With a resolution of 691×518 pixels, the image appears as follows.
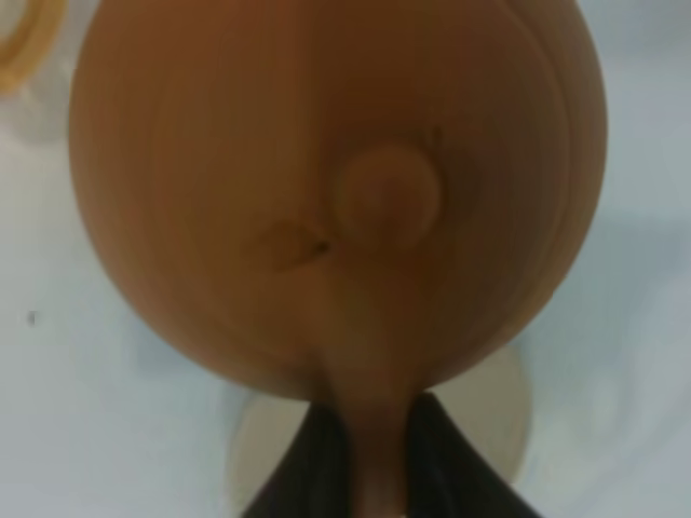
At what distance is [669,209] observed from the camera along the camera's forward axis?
0.834 ft

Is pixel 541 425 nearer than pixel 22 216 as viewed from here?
No

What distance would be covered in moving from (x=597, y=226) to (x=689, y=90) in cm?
6.0

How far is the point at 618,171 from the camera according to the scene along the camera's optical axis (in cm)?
23.9

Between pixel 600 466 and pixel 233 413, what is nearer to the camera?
pixel 233 413

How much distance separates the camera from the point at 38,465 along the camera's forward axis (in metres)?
0.186

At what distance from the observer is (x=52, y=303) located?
176 mm

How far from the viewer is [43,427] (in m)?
0.183

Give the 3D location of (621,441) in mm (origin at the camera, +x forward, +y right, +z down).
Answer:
(279, 118, 76)

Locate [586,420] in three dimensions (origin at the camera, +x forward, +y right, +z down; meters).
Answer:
(0.267, 0.099, 0.064)

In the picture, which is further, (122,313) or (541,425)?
(541,425)

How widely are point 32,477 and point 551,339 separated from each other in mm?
180

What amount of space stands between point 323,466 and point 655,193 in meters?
0.207

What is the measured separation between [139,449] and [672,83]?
0.221 metres

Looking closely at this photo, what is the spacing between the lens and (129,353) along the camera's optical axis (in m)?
0.186

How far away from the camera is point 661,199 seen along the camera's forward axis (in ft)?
0.824

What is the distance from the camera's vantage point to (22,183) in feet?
0.542

